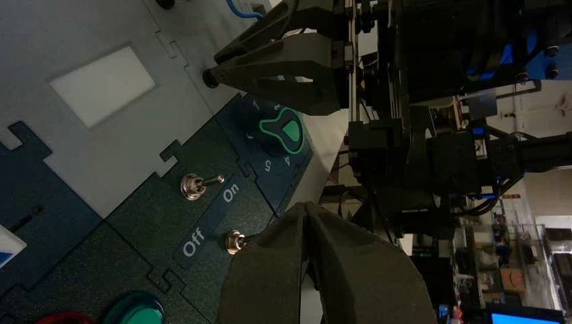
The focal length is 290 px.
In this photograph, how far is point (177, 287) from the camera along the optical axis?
169mm

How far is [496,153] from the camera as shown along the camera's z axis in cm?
39.3

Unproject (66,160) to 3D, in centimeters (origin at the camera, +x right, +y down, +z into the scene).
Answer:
(-9.9, -0.1, 13.1)

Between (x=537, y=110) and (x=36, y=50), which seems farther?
(x=537, y=110)

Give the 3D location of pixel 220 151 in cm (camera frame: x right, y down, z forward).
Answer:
(-4.7, -0.9, 21.1)

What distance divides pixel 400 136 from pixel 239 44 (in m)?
0.117

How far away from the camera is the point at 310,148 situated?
324 millimetres

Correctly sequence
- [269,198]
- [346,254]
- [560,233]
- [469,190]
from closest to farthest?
1. [346,254]
2. [269,198]
3. [469,190]
4. [560,233]

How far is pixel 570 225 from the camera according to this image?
11.742ft

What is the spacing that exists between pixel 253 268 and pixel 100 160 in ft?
0.359

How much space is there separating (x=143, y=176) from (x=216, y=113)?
0.073 metres

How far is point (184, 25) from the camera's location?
196 millimetres

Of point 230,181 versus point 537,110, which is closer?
point 230,181

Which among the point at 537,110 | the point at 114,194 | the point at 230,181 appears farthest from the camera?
the point at 537,110

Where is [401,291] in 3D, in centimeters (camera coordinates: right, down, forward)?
(2.8, 3.1, 7.0)

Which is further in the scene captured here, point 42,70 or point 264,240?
point 42,70

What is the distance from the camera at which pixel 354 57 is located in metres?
0.150

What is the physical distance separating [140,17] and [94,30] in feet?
0.101

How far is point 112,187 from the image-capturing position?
14.6cm

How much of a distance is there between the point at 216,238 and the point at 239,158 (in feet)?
0.206

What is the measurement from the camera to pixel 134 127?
0.159m

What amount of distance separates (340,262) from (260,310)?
0.087ft

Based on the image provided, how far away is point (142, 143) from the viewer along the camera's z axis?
16.2 centimetres
